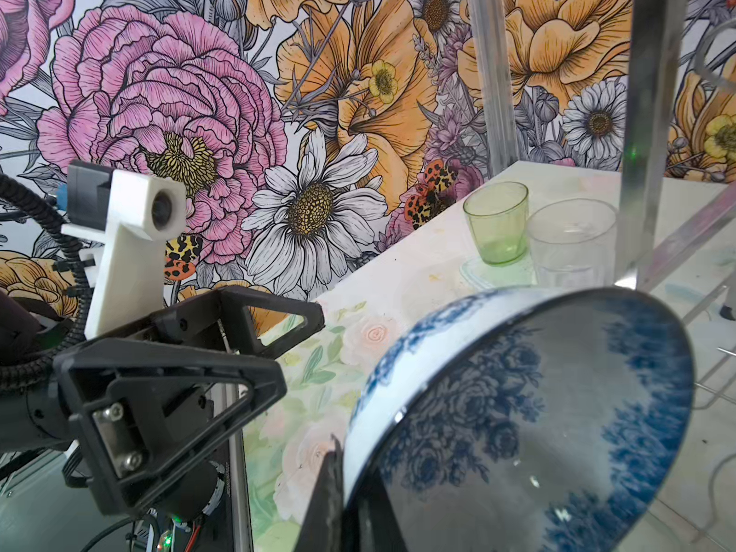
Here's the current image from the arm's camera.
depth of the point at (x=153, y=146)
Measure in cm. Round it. 47 centimetres
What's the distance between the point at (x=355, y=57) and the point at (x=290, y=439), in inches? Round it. 23 inches
